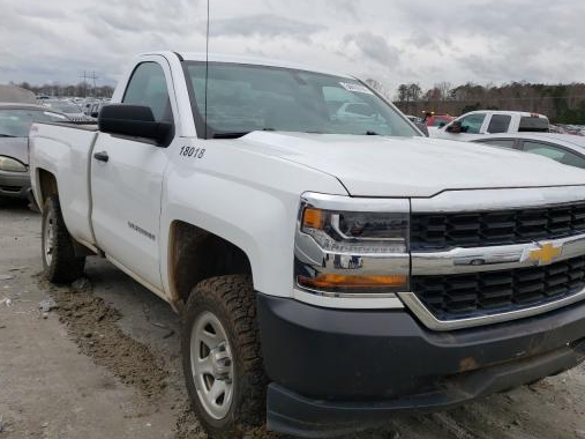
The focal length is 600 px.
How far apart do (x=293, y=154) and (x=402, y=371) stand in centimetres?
104

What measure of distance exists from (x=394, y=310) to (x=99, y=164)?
8.99 ft

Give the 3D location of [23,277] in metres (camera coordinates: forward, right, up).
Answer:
(5.92, -2.60, -0.56)

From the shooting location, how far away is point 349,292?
223cm

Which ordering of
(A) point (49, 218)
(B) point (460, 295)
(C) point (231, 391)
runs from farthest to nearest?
1. (A) point (49, 218)
2. (C) point (231, 391)
3. (B) point (460, 295)

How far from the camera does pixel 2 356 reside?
406cm

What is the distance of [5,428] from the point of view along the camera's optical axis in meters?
3.16

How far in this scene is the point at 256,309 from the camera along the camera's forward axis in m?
2.57

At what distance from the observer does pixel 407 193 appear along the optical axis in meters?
2.26

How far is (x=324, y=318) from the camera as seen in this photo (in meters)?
2.21

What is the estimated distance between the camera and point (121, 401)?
3487 mm

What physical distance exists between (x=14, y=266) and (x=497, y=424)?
5095 millimetres

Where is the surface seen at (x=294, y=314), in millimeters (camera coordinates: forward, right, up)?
(2253, 9, -357)

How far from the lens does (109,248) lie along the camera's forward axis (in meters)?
4.27

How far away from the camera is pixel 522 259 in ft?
8.02

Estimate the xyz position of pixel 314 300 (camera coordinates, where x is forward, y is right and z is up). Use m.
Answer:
(2.23, 0.08, -0.30)

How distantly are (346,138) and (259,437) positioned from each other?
1667 millimetres

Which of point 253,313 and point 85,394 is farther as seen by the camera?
point 85,394

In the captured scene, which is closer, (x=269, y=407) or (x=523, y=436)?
(x=269, y=407)

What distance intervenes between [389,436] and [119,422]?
1.44 m

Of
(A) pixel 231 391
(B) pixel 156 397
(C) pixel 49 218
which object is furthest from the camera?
(C) pixel 49 218

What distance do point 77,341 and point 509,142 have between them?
17.0 ft
